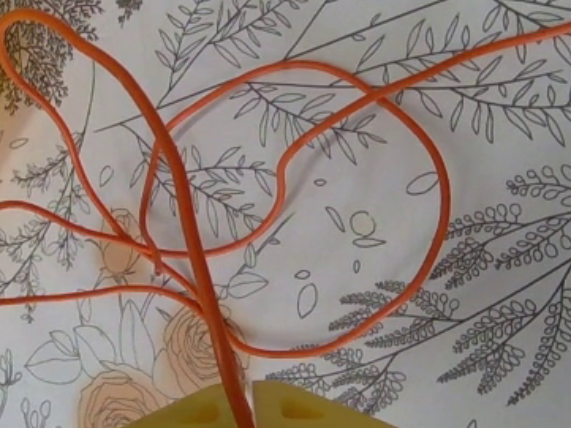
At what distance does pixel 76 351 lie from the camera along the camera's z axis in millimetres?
187

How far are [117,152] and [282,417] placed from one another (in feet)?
0.37

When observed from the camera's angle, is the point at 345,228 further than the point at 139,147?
No

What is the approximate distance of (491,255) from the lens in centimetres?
13.0

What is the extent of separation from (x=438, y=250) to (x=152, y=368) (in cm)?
8.8

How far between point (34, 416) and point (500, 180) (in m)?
0.16

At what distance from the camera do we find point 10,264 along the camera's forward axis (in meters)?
0.20

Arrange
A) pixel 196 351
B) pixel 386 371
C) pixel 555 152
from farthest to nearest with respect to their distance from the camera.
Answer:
pixel 196 351 > pixel 386 371 > pixel 555 152

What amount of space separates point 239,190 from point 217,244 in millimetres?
16

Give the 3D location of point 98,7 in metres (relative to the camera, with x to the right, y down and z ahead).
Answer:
(-0.054, -0.060, 0.172)

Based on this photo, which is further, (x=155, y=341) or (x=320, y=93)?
(x=155, y=341)

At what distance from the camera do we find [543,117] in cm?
12.3

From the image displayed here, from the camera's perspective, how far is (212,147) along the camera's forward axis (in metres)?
0.16

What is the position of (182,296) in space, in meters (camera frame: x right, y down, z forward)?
(-0.027, 0.021, 0.160)

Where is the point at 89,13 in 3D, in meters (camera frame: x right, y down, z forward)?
(-0.058, -0.059, 0.174)

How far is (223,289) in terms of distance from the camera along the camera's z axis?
16.1 cm

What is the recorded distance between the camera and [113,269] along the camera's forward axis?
178mm

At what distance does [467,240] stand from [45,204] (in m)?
0.13

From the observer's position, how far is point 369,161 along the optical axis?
140 mm

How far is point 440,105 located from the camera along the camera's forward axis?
0.13 metres

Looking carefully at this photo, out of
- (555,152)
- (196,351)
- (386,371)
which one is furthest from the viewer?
(196,351)

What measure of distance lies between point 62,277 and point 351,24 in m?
0.12
